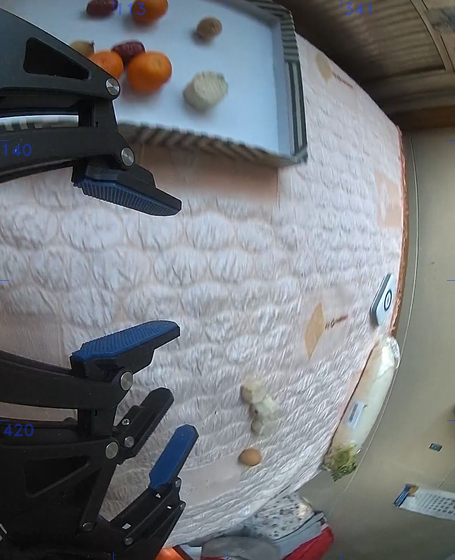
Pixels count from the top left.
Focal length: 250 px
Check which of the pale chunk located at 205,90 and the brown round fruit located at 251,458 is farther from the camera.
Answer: brown round fruit
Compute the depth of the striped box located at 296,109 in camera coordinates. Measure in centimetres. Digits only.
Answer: 19.2
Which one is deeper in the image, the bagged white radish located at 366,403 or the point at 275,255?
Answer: bagged white radish located at 366,403
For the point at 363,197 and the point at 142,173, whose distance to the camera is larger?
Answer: point at 363,197
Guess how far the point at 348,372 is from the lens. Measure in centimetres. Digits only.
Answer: 38.9
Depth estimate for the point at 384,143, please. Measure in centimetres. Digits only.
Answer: 37.1
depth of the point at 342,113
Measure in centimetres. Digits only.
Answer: 28.0
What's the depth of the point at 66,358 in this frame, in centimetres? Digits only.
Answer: 14.9
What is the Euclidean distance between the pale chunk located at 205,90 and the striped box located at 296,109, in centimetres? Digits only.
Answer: 9.6
